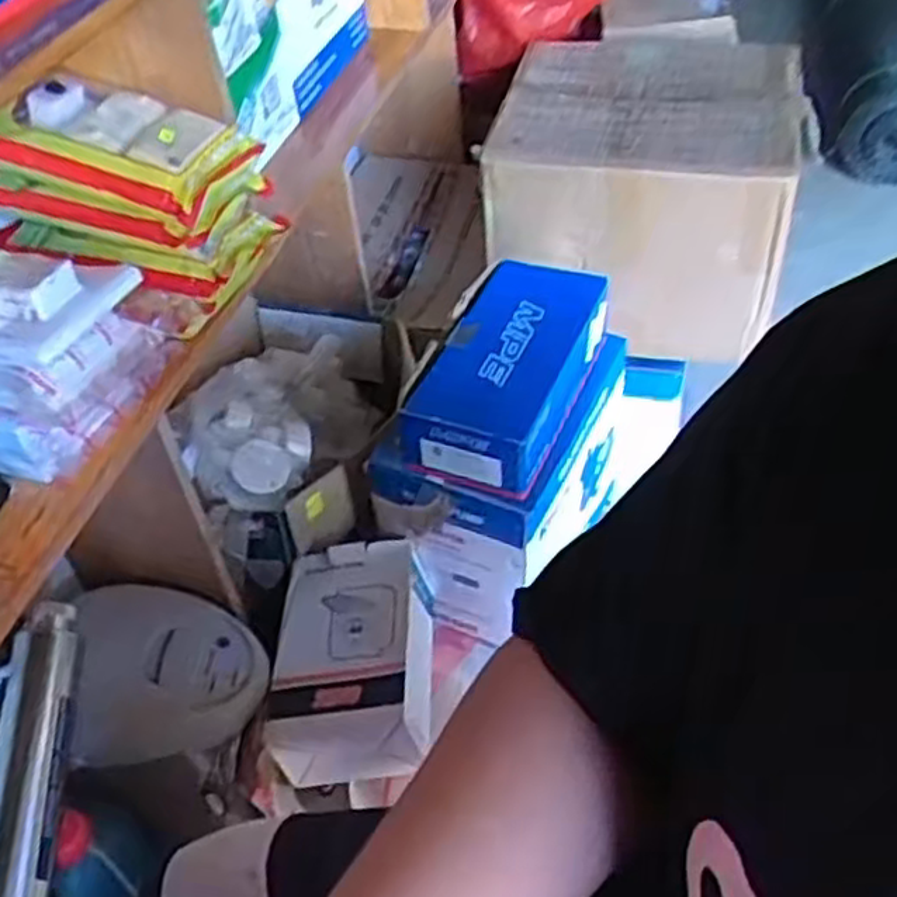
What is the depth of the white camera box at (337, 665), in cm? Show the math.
Edges: (348, 544), (348, 784)
Physical span ≈ 26.0 cm
Span in pixels = 784 − 544 = 240 px
Focal length ≈ 940 px
Depth = focal length × physical span / span in pixels = 940 × 26.0 / 240 = 101.8 cm
